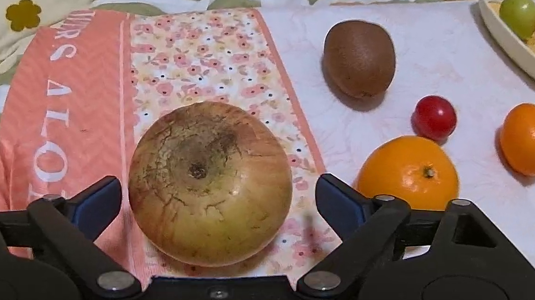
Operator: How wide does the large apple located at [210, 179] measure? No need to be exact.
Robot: 66 mm or so.
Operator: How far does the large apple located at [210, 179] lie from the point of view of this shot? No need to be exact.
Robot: Roughly 128 mm from the viewpoint.
